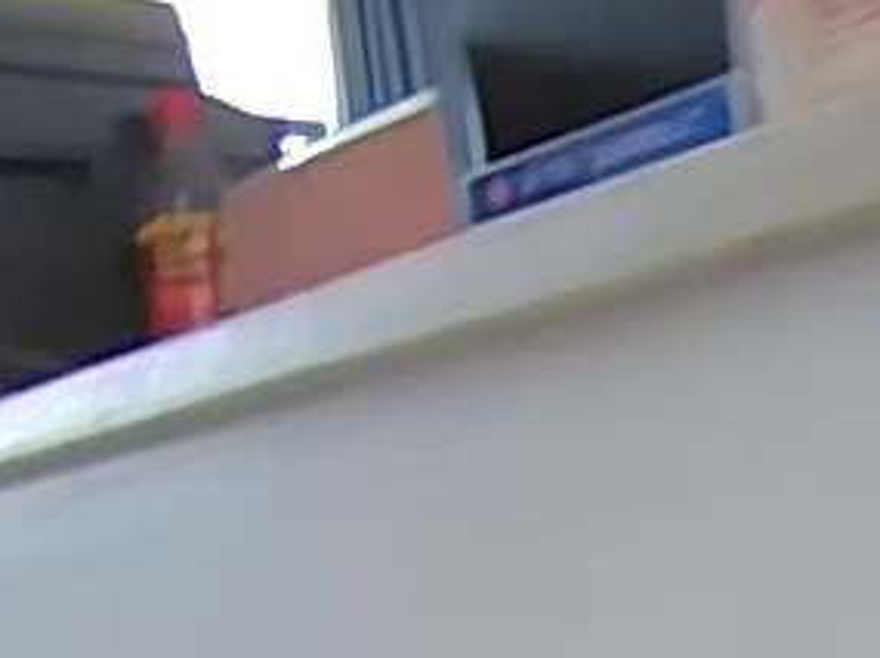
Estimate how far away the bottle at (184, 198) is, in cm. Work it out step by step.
Endpoints: (179, 88), (177, 334)
Actual size ≈ 15.7 cm
Size in pixels = √((179 - 177)² + (334 - 88)²) = 246 px
Focal length ≈ 1800 px
Distance = focal length × actual size / size in pixels = 1800 × 15.7 / 246 = 114.9 cm
